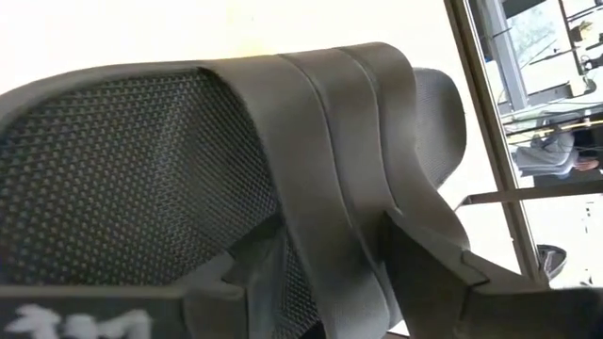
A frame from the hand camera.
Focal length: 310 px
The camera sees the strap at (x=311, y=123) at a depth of 9.1 cm.
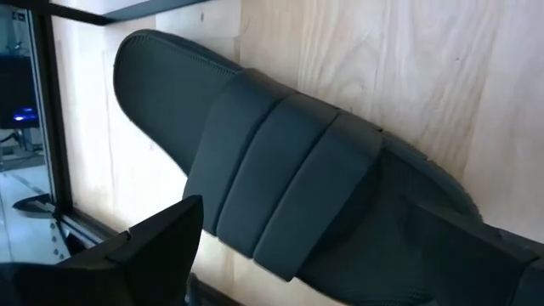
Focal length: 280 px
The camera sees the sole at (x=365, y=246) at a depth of 14.0 cm.
